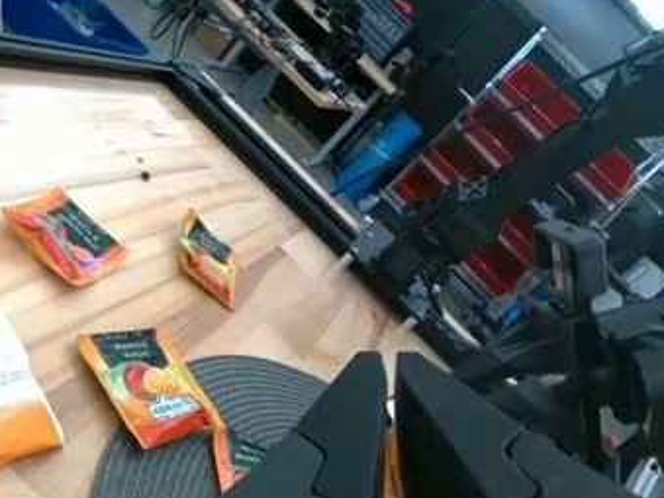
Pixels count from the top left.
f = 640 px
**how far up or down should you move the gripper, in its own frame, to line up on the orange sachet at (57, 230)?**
down: 5.6 cm

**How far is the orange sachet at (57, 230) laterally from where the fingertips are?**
left: 18.8 cm

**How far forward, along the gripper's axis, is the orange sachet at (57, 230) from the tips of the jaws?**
29.3 cm

